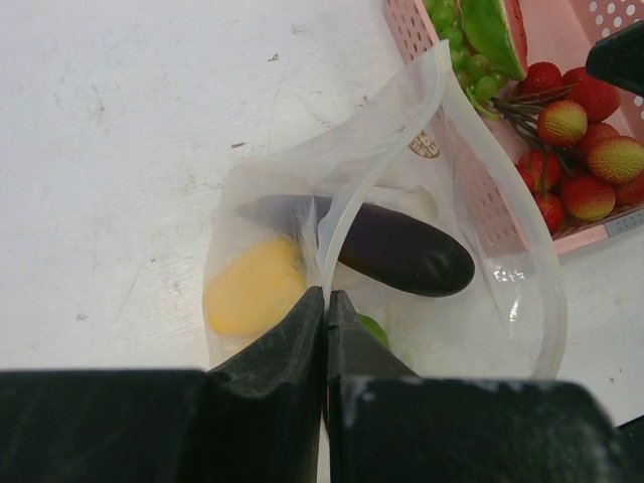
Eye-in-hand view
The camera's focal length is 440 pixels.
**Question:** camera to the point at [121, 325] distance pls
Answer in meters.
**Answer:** 0.363 meters.

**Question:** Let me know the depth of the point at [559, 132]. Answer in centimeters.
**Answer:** 33.6 centimeters.

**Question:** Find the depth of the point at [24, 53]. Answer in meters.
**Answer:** 0.401 meters.

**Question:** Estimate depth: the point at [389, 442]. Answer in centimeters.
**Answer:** 2.9 centimeters.

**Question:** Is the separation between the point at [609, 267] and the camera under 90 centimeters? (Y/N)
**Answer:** Y.

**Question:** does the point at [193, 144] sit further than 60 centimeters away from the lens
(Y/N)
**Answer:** N.

